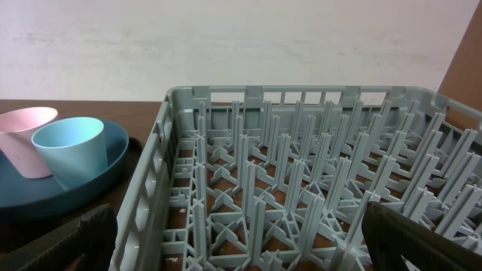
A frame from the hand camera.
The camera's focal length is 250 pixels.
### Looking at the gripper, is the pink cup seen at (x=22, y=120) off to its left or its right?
Left.

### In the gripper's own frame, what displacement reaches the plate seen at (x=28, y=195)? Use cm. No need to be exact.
28 cm left; 13 cm down; 18 cm forward.

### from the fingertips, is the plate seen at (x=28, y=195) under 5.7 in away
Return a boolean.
False

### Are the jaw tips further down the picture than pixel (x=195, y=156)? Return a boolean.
True.

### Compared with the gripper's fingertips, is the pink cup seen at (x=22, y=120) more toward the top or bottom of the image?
Top.

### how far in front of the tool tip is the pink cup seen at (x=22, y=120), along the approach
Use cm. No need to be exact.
24 cm.

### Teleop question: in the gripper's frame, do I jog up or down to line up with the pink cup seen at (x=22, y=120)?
Down.

